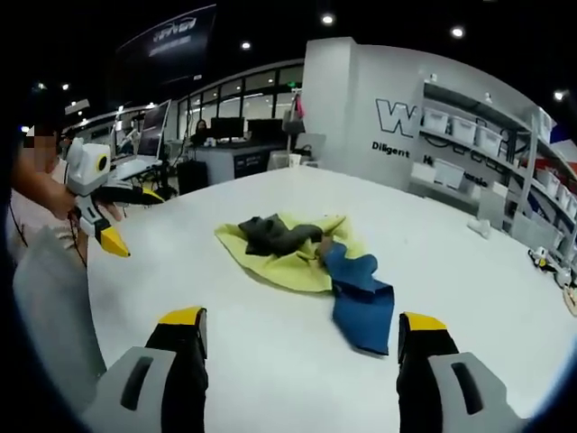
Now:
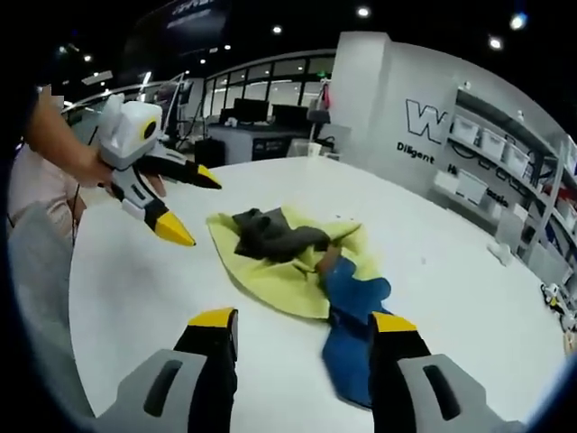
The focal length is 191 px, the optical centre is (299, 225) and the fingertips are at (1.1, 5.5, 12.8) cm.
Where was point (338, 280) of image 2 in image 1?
[334, 260]
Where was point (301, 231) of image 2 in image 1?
[298, 229]
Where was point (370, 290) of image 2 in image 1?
[362, 265]
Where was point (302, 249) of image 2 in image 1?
[301, 242]
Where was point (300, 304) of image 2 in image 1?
[307, 283]
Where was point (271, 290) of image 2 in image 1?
[283, 276]
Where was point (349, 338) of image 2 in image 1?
[352, 302]
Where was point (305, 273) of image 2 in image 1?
[307, 261]
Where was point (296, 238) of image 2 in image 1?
[294, 235]
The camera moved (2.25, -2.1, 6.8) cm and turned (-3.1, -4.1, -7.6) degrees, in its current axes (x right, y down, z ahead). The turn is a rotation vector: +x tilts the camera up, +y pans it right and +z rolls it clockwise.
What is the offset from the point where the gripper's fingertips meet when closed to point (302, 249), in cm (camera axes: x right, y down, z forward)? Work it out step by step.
Same point in image 1: (301, 242)
Lens distortion: small
With the camera's turn undone = (301, 242) rotated by (3.1, 4.1, 7.6) degrees = (313, 233)
Disparity in y = 233 - 249 = -16 px
Pixels from centre = 233 - 225 = 8 px
Depth = (focal length · move down - pixels from centre · move ahead) / disparity = (191 · (-2.1) - 8 · 6.8) / (-16) = (-401.1 - 54.4) / (-16) = -455.5 / (-16) = 28.5 cm
Right of the camera = (x - centre x) · depth / focal length = (302 - 299) · 28.5 / 191 = 0.4 cm
Down from the camera = (y - centre y) · depth / focal length = (249 - 225) · 28.5 / 191 = 3.6 cm
From the fingertips = (right, down, depth) - fingertips = (0.4, 3.6, 28.5) - (1.1, 5.5, 12.8) = (-0.7, -1.9, 15.7) cm
Between the fingers? no
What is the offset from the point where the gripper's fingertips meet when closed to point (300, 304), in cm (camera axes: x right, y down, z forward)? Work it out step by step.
Same point in image 1: (307, 283)
Lens distortion: too large to triangulate
Estimated depth ≈ 22.5 cm
Right of the camera ≈ 0.2 cm
Down from the camera ≈ 9.9 cm
From the fingertips = (right, down, depth) - fingertips = (0.2, 9.9, 22.5) - (1.1, 5.5, 12.8) = (-0.9, 4.4, 9.7) cm
Between the fingers? no
